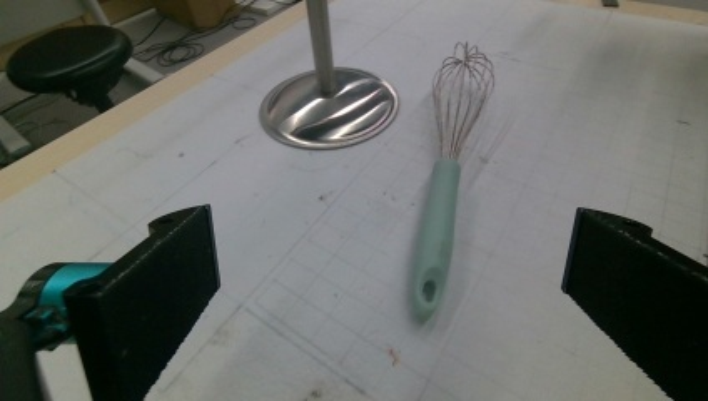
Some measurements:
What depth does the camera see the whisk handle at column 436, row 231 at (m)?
0.248 m

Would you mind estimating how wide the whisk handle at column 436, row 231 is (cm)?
2.5 cm

